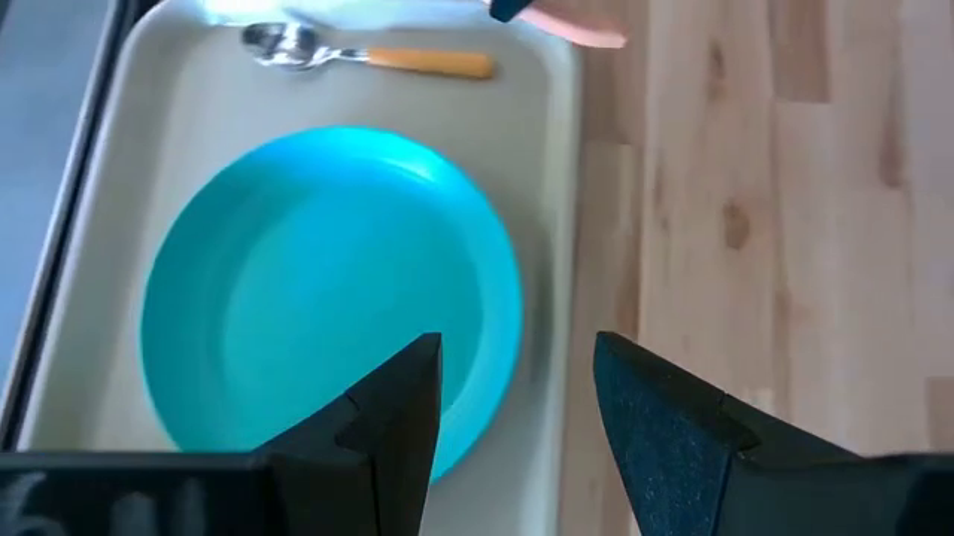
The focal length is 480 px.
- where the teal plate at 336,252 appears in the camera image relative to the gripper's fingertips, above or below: Above
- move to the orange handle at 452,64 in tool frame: Left by 3.3 cm, up by 7.9 cm, forward by 30.1 cm
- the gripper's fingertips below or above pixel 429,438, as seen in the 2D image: Above
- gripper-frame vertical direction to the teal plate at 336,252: Down
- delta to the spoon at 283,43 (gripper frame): Left by 16.1 cm, up by 9.5 cm, forward by 30.6 cm
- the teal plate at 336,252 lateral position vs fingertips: Left by 11.4 cm
